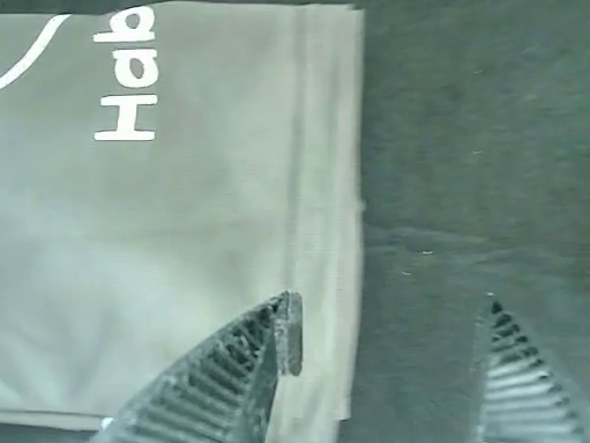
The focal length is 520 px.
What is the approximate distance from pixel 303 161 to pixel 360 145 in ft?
0.077

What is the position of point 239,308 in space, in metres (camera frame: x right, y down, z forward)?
(-0.021, 0.033, 0.200)

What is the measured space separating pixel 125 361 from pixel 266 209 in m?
0.078

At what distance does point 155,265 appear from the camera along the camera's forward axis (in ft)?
0.674

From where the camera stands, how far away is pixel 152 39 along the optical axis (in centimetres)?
21.2

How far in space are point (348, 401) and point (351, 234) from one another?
0.209ft

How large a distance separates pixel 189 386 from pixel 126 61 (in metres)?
0.156

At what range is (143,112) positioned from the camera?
0.210 m

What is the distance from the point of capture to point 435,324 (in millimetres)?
197

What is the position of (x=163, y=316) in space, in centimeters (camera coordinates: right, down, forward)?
(-5.0, 3.6, 20.2)

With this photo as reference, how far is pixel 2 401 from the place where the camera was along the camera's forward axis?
0.210 m

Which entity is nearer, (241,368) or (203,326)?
(241,368)

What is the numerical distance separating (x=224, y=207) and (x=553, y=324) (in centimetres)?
13.1

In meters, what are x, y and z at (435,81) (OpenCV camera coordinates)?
(0.055, -0.054, 0.203)

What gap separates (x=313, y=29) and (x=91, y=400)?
0.547 ft

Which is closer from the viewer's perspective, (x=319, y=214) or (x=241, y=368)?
(x=241, y=368)

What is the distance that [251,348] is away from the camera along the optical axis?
0.366 ft

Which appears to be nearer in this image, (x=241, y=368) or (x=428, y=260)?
(x=241, y=368)

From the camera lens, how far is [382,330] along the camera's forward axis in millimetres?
200

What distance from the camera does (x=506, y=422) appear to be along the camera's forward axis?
89 millimetres

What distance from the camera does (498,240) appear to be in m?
0.196
